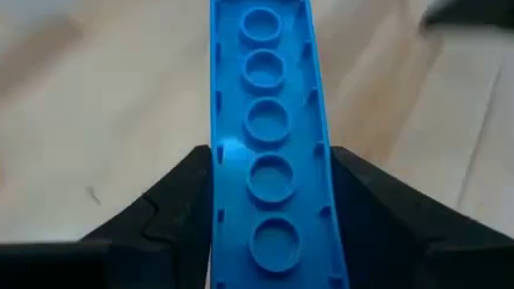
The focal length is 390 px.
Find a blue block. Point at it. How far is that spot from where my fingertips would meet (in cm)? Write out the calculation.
Where the fingertips would meet: at (274, 167), depth ≈ 11.0 cm
Blue block: at (268, 136), depth ≈ 10.3 cm
Ahead = object depth - fingertip depth = 10.3 - 11.0 = -0.7 cm
Right of the fingertips ≈ -0.2 cm
Down from the fingertips ≈ -0.9 cm
Distance = sqrt(ahead^2 + right^2 + down^2) = sqrt((-0.7)^2 + (-0.2)^2 + (-0.9)^2) = 1.2 cm
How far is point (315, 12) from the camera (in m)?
0.273
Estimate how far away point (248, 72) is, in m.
0.113
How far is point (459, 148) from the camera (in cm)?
23.3
